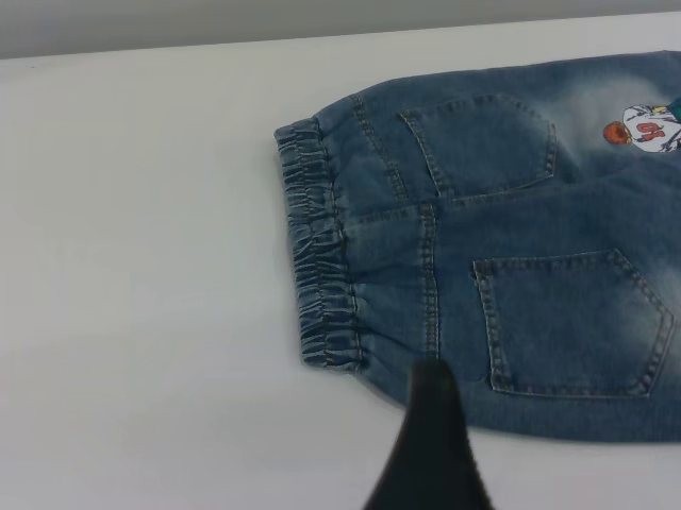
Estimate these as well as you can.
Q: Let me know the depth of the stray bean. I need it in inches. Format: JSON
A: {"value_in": null}
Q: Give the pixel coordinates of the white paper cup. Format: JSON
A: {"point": null}
Q: Can you see the waistband? Format: JSON
A: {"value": true}
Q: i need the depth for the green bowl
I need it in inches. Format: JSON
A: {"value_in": null}
